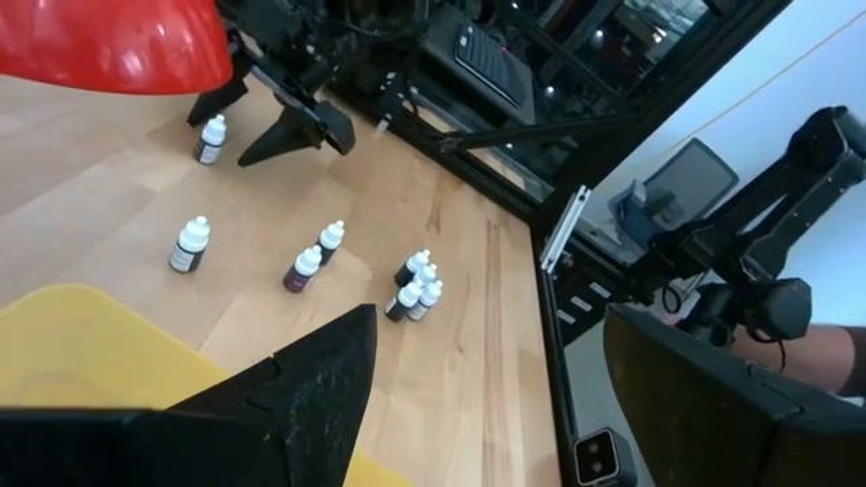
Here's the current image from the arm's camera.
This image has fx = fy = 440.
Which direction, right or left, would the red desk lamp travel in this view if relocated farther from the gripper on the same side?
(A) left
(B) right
A
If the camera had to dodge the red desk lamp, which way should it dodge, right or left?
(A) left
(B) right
B
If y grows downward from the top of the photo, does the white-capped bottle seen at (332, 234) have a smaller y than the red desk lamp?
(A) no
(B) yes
A
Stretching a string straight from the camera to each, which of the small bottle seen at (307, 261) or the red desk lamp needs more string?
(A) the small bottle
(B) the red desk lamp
A
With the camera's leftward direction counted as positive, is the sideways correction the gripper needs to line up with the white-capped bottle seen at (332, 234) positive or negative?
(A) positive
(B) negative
A
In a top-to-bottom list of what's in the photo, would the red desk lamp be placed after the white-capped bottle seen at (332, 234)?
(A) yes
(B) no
B
